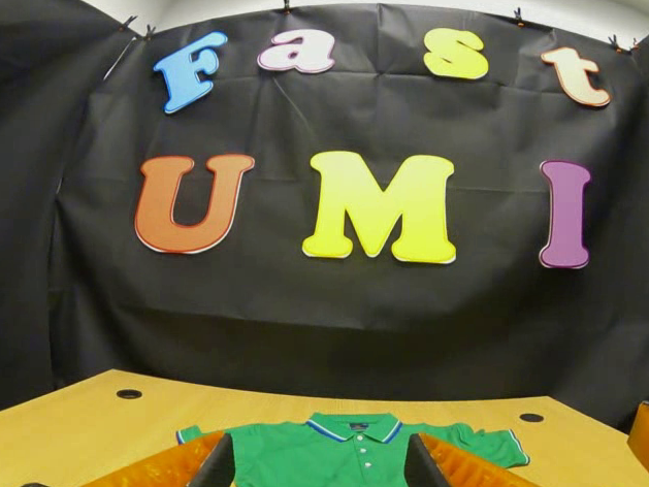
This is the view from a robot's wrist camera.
The point at [527, 145] lies at roughly 66.5 cm from the camera.
The segment joining the point at [170, 376] and the point at [353, 316] has a length of 44.1 cm.
Of the point at [424, 199] and the point at [236, 459], the more distant from the viewpoint is the point at [424, 199].
In this image, the depth of the point at [353, 316] is roughly 65.0 cm.
The 3D distance between the point at [424, 199] and the point at [527, 145] comes to 32.3 cm.
The point at [514, 386] appears at a camera distance of 60.1 cm.
Looking through the camera, the point at [132, 445] is about 32.9 cm away.
The camera sees the point at [170, 376] at a depth of 63.0 cm.
